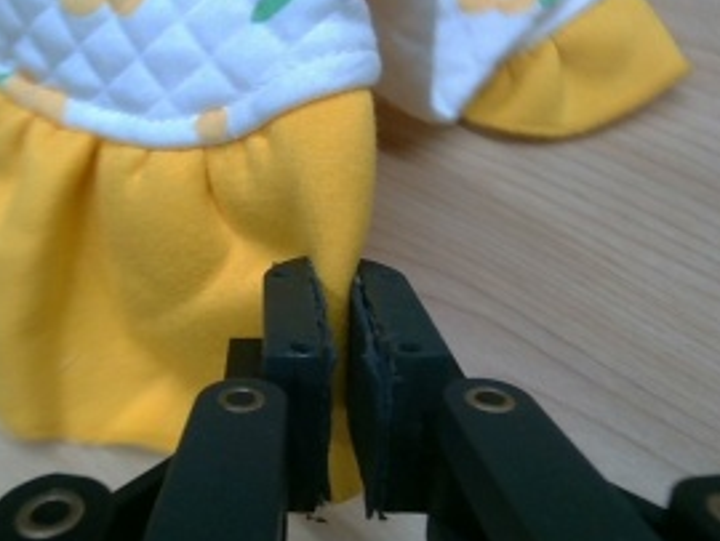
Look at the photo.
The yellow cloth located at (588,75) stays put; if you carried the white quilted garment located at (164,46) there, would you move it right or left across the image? Right.
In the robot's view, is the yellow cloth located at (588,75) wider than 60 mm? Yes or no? No.
